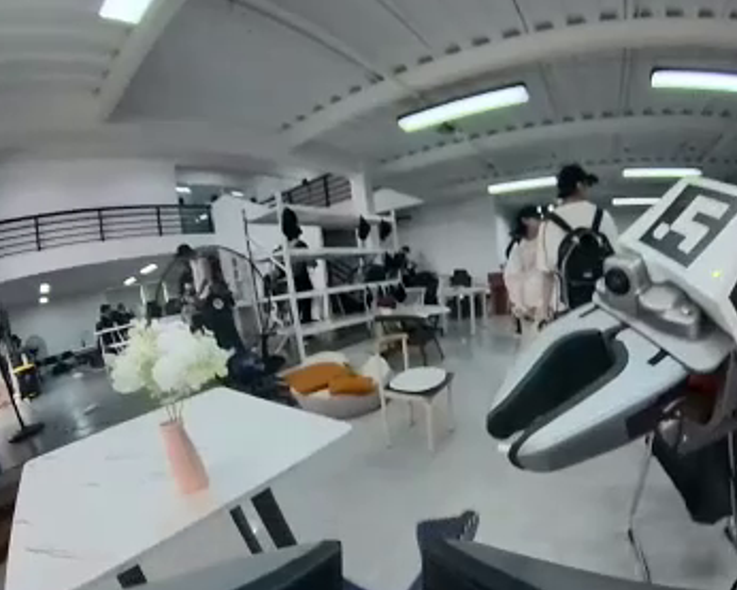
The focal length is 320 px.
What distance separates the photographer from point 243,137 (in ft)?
10.842

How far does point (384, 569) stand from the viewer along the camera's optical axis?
925mm

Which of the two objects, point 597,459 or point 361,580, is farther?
point 597,459

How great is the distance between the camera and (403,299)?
4.443 meters

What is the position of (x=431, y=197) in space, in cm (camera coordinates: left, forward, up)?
(-98.7, 522.6, 159.4)

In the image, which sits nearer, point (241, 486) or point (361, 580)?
point (241, 486)

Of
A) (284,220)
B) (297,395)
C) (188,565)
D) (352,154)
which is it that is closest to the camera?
(188,565)

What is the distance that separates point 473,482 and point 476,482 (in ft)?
0.037

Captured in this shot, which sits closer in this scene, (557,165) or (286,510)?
(286,510)

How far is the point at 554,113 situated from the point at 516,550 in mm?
4292

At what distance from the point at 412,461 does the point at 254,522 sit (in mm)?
949

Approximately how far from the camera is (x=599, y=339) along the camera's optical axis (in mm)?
177

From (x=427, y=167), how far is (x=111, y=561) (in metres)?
5.055

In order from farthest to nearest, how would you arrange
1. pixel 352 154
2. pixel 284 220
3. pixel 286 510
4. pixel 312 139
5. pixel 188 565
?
pixel 352 154 > pixel 312 139 > pixel 284 220 > pixel 286 510 > pixel 188 565

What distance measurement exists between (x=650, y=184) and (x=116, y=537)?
21.906 feet

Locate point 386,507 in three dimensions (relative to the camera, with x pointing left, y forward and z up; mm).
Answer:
(-84, 1299, -1005)

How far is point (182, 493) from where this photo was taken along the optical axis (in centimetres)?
44.1

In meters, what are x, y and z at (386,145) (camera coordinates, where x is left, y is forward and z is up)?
(-0.223, 4.200, 1.947)

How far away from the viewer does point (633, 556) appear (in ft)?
2.376

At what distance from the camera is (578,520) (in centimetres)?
99.2

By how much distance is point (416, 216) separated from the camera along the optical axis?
5394 millimetres

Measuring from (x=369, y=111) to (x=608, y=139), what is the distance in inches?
120.95

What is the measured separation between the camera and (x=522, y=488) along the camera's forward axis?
4.189 feet
